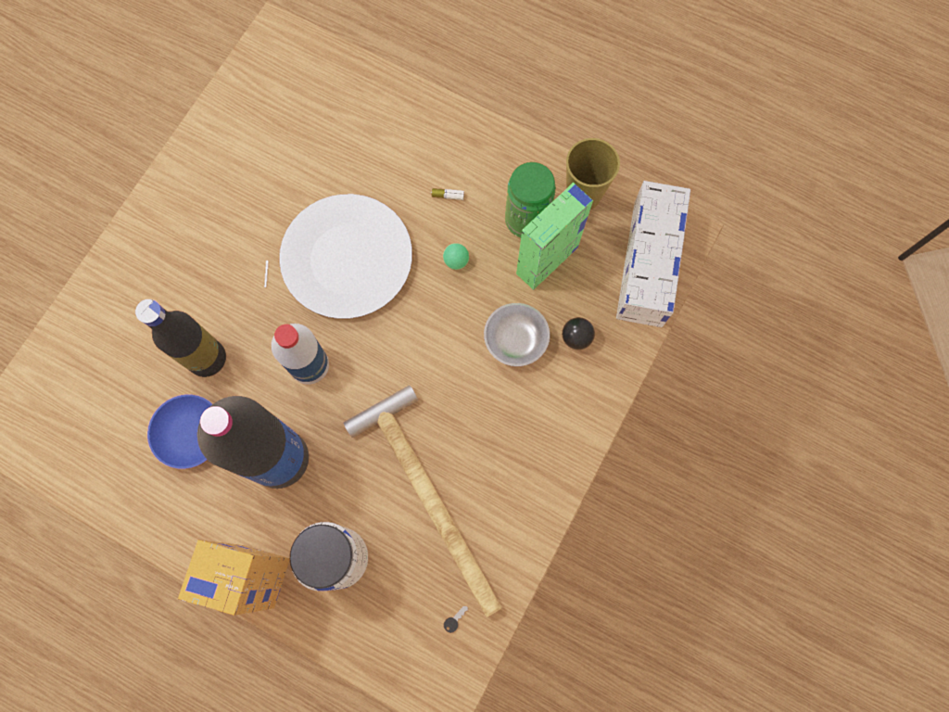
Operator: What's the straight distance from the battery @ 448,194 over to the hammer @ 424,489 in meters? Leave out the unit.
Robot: 0.46
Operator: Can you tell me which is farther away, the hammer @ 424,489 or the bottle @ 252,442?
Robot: hammer
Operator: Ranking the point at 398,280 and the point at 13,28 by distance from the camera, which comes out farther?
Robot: point at 13,28
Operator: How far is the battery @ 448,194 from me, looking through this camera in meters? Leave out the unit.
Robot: 1.30
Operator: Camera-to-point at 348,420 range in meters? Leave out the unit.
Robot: 1.21
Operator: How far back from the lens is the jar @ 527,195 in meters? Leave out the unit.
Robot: 1.18
